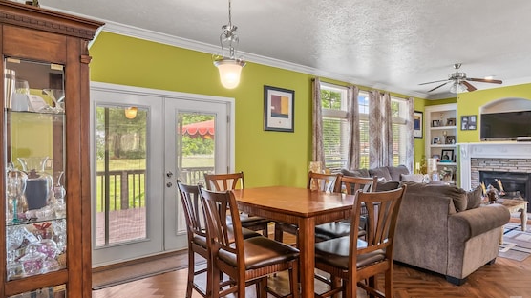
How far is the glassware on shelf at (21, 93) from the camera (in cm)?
148.1
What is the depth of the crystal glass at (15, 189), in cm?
145.5
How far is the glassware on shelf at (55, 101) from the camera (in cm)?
152.2
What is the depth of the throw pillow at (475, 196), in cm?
337.3
